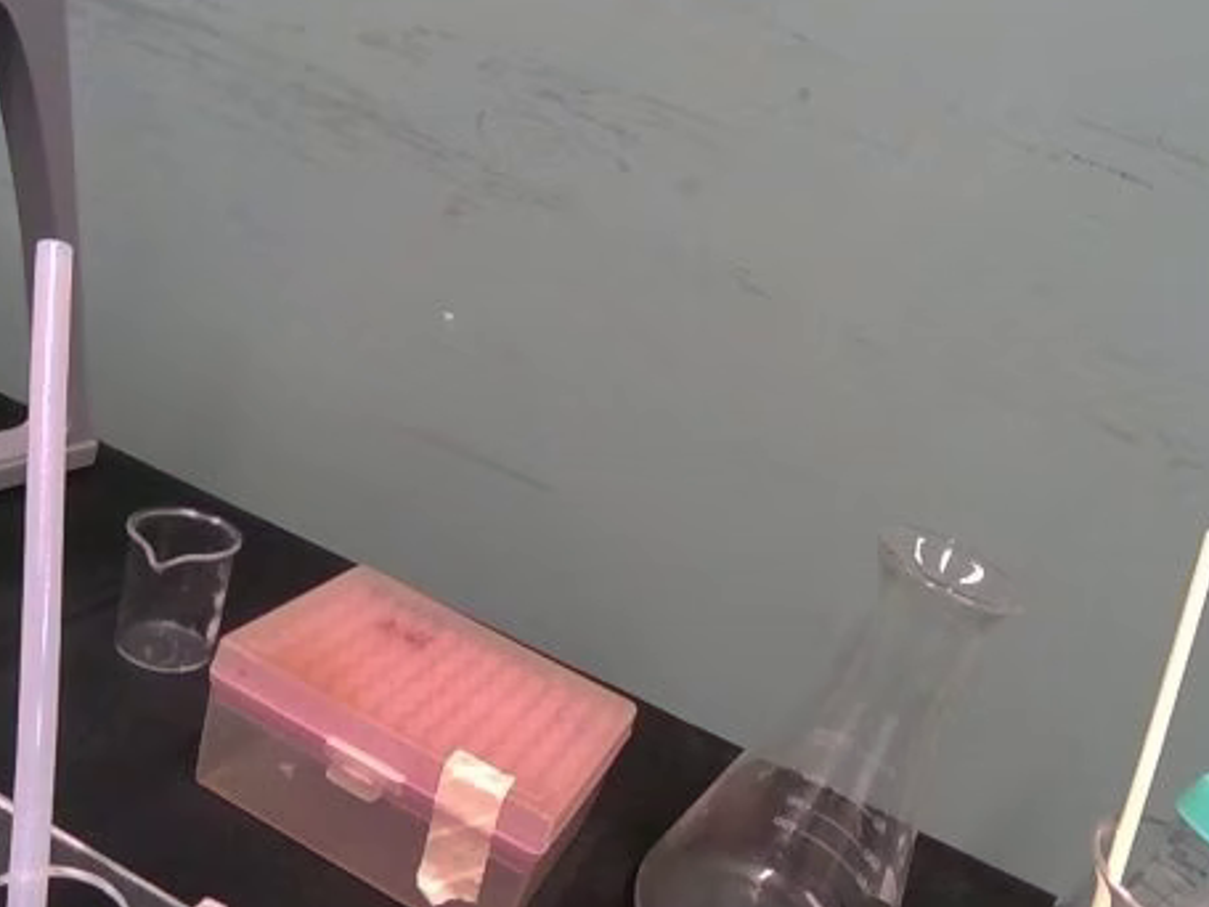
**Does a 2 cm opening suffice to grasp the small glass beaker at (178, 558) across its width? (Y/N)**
N.

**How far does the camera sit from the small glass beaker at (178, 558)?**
Around 38.9 cm.

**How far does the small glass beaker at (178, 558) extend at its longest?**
Around 6.1 cm.

